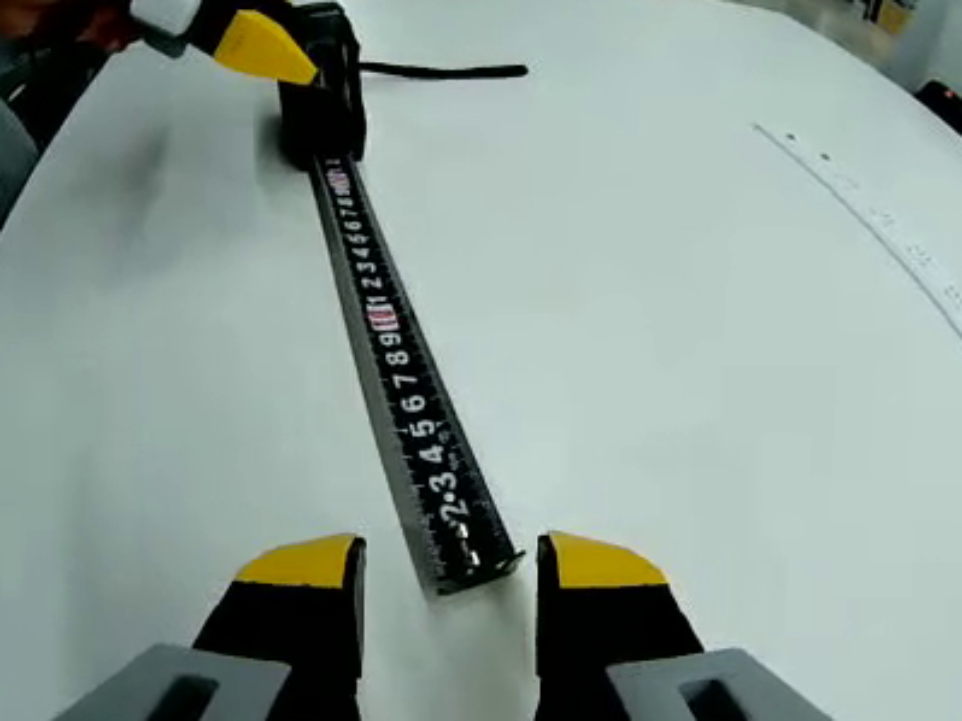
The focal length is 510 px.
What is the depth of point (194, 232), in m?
0.238
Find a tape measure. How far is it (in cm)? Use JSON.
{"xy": [454, 529], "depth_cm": 13.4}
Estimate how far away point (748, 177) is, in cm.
29.5
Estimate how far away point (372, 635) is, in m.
0.122
